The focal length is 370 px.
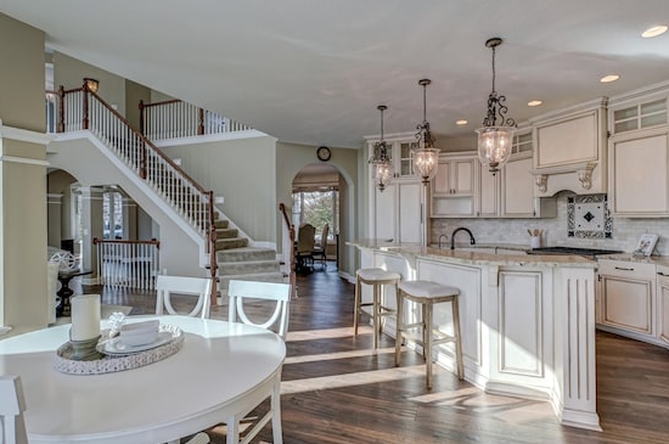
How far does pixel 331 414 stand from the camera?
2.43 meters

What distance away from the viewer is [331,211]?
11375 millimetres

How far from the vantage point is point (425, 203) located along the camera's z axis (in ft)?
19.1

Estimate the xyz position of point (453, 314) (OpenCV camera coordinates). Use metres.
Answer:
(0.94, 0.73, 2.89)

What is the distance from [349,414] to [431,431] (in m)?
0.53

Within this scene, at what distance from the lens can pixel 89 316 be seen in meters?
1.59

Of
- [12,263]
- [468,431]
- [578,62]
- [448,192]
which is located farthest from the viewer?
[448,192]

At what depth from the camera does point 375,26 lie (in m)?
2.63

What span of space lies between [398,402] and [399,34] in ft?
8.63

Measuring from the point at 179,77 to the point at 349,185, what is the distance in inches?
170

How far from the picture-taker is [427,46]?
2.91 m

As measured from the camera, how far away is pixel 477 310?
281 centimetres

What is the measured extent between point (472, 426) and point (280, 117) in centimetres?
429

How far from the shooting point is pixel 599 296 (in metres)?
3.99

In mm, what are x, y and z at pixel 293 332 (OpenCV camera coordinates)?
(-453, 1250, 4211)

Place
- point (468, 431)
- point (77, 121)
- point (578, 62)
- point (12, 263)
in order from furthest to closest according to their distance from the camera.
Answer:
point (77, 121)
point (578, 62)
point (12, 263)
point (468, 431)

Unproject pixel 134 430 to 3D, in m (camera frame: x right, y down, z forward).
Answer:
(-0.57, 0.59, 1.08)

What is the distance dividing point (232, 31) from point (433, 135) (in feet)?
13.1

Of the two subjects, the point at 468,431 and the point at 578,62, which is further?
the point at 578,62

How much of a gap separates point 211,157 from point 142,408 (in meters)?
6.96

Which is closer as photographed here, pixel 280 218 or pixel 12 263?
pixel 12 263

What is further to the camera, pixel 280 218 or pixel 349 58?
pixel 280 218

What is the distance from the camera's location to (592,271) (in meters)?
2.28
